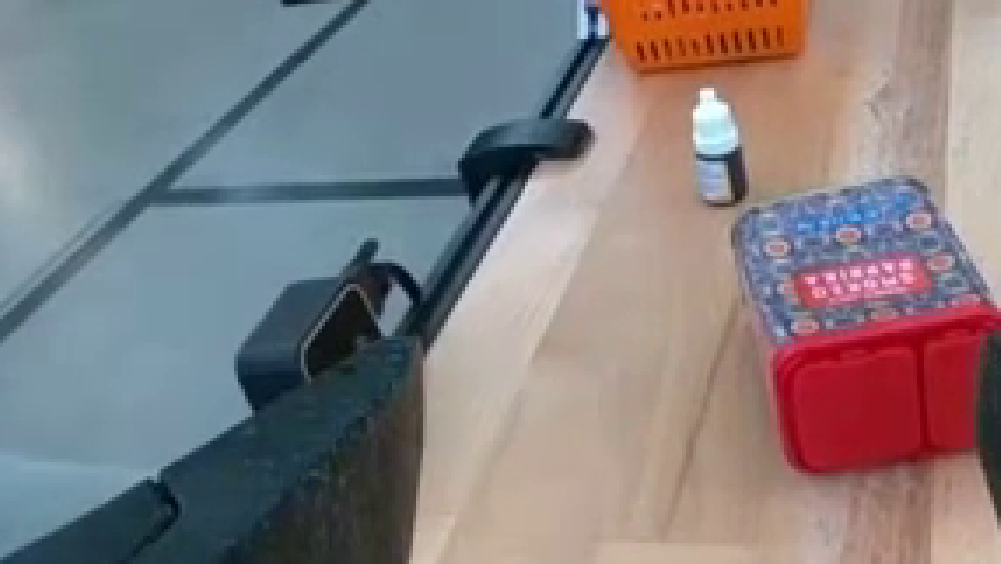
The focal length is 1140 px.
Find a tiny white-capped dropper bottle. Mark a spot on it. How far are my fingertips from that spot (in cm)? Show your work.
Where the fingertips would meet: at (698, 381), depth ≈ 10.9 cm
Tiny white-capped dropper bottle: at (719, 148), depth ≈ 45.5 cm
Ahead = object depth - fingertip depth = 45.5 - 10.9 = 34.6 cm
Right of the fingertips ≈ 4.2 cm
Down from the fingertips ≈ -3.4 cm
Distance = sqrt(ahead^2 + right^2 + down^2) = sqrt(34.6^2 + 4.2^2 + (-3.4)^2) = 35.0 cm
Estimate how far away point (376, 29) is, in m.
3.16
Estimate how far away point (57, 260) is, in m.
2.37
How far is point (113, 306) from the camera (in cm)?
218.7
